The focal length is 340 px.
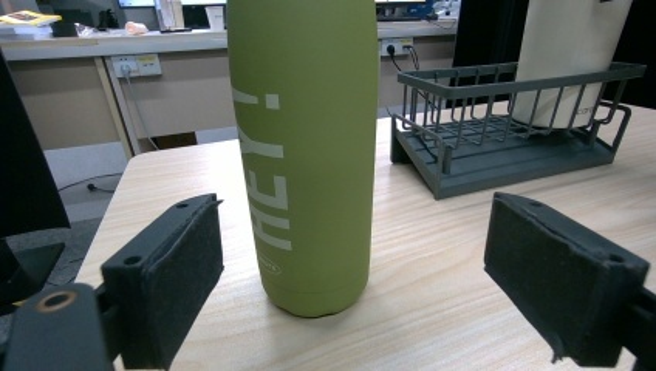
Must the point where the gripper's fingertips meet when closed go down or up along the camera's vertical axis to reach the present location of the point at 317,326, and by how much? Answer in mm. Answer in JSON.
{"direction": "down", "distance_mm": 75}

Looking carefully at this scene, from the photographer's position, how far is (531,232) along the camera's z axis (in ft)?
0.248

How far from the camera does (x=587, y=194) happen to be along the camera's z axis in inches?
12.75

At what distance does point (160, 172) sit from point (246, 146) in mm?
292

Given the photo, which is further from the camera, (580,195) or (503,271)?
(580,195)

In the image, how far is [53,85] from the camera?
1.292 metres

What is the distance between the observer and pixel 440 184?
31.5 cm

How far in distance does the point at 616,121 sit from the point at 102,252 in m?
0.709

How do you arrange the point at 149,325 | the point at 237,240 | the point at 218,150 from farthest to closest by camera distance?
the point at 218,150 > the point at 237,240 > the point at 149,325

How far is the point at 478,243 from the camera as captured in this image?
10.20 inches

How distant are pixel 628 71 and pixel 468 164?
17.7cm

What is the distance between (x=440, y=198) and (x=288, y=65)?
0.231 metres

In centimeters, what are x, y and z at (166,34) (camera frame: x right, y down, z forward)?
(-65.4, -61.3, 135.0)

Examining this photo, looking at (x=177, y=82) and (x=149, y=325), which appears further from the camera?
(x=177, y=82)

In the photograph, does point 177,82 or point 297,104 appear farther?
point 177,82

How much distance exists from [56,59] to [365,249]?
62.09 inches

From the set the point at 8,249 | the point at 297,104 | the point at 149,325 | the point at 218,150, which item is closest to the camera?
the point at 149,325

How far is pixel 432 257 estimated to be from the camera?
0.811ft

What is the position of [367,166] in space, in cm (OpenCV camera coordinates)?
(2.0, -1.0, 16.9)

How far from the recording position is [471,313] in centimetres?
20.1

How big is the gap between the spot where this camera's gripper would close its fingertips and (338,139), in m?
0.045

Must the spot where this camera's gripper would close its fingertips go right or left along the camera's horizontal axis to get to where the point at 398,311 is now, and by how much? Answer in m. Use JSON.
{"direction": "right", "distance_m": 0.033}

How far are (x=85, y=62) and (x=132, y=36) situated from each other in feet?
0.662

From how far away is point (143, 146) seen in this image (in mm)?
1541

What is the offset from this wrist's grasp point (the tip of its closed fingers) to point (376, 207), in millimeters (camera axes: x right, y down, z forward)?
(36, 13, 198)

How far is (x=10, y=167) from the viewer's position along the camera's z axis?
1.024 metres

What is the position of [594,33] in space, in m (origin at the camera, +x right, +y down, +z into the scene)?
(0.241, -0.138, 0.301)
